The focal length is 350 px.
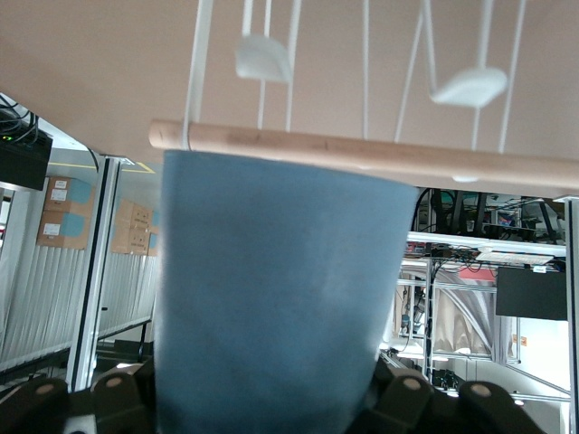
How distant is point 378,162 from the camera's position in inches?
6.46

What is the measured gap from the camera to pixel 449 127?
0.522 m

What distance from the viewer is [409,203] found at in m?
0.141

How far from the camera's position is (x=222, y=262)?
12.7cm

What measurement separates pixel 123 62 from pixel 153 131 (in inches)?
13.11

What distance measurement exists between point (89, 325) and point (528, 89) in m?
0.932

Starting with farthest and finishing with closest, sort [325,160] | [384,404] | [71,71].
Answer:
[71,71] → [325,160] → [384,404]

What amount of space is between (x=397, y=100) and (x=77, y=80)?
433 mm

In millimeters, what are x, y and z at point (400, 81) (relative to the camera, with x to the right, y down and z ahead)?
(127, -164, 412)

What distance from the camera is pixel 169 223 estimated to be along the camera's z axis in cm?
13.1

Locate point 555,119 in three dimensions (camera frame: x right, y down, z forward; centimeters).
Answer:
(35.5, -13.7, 47.0)

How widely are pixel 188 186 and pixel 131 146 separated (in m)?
0.701

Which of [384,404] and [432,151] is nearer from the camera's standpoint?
[384,404]

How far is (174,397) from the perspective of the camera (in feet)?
0.469

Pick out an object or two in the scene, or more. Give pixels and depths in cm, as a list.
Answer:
- wooden rod (362, 154): 16.3 cm

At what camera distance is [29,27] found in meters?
0.372

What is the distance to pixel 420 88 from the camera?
0.422 metres

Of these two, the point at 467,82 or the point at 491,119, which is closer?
the point at 467,82
